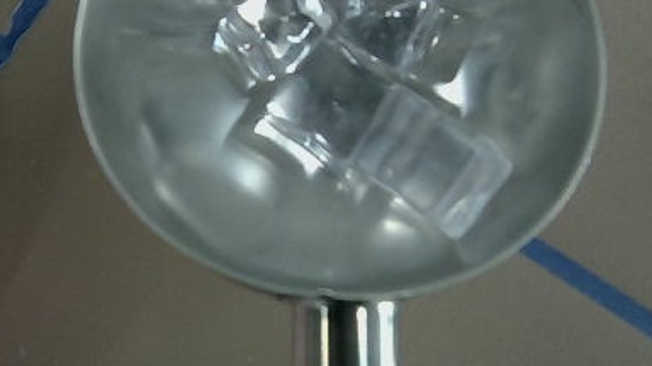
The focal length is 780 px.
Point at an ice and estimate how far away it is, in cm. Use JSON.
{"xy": [420, 153], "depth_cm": 17.0}
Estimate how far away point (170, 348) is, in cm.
33.6
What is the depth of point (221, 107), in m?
0.170
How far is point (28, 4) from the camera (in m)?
0.345
